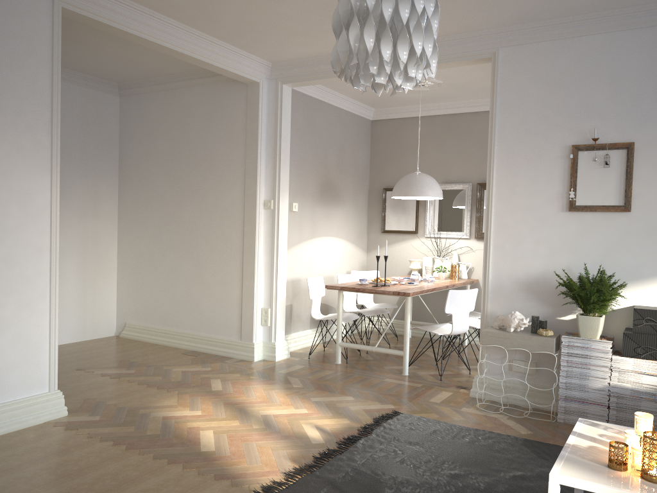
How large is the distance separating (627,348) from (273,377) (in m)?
2.68

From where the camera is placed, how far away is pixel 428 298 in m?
6.88

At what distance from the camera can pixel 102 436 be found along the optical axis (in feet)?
11.0

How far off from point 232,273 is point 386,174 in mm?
2596

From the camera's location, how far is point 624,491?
5.59 feet

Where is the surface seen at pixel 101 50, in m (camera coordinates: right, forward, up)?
(-2.01, 5.04, 1.81)

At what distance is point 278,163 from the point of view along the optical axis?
17.6ft

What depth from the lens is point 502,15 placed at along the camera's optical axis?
3.95m

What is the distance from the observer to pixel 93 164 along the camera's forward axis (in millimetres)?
6077

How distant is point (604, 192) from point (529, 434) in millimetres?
1724

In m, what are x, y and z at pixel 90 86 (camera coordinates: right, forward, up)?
(-2.50, 5.99, 1.78)

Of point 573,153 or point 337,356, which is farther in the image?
point 337,356

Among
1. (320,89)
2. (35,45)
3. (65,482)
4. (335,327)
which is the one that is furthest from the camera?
(335,327)

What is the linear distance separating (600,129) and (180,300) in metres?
4.16

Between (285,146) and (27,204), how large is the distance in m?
2.52

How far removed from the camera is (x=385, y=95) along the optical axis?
6391 millimetres

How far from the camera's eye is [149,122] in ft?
19.9

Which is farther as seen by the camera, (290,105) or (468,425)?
(290,105)

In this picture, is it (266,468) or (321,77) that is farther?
(321,77)

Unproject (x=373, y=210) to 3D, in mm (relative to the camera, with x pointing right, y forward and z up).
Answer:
(575, 7235, 575)

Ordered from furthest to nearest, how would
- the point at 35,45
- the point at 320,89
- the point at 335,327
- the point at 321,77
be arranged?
the point at 335,327
the point at 320,89
the point at 321,77
the point at 35,45

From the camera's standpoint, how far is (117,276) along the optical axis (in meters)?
6.40

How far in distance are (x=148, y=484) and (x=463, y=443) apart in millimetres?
1804
